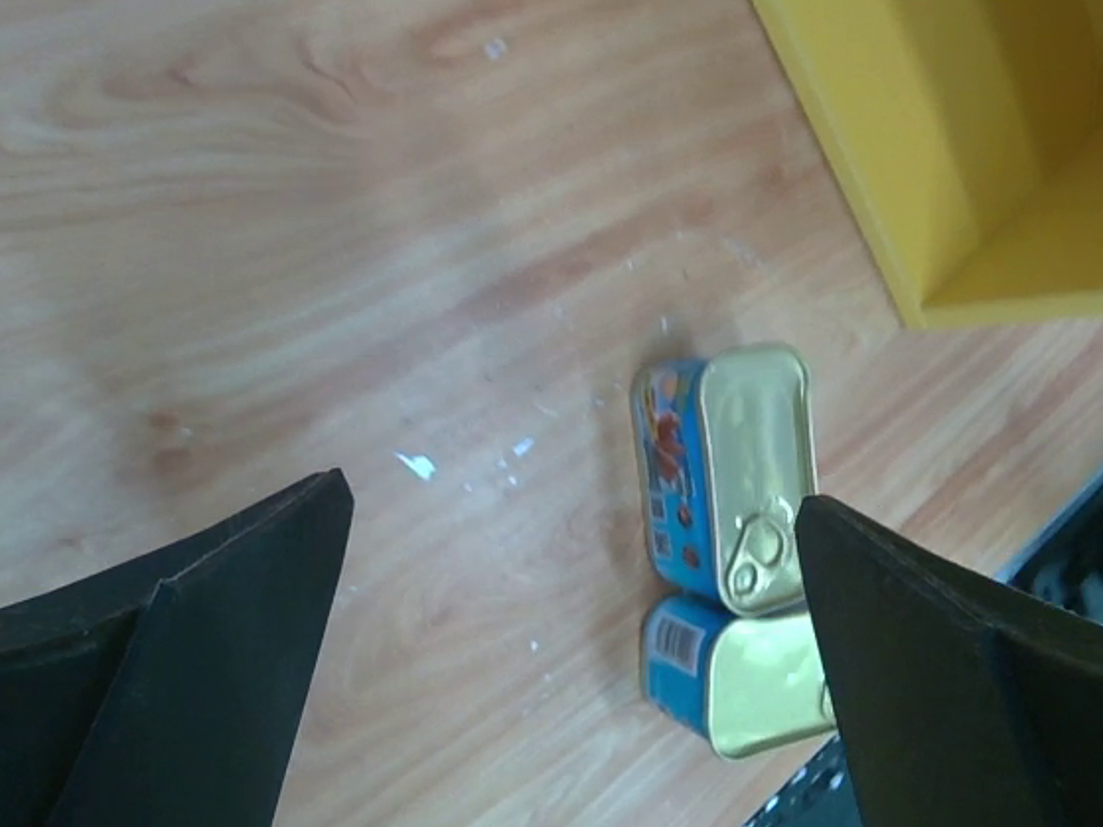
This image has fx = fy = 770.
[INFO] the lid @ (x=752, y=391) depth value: 29.1 cm
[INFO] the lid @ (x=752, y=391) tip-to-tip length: 10.1 cm
